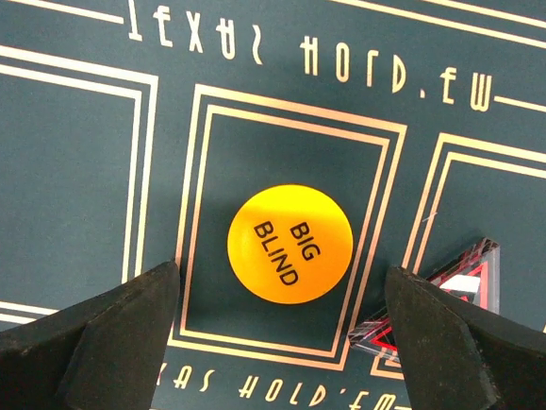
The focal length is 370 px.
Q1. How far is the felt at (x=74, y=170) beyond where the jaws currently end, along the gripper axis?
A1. 2.3 centimeters.

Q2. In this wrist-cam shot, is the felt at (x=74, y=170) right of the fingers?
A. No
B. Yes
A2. A.

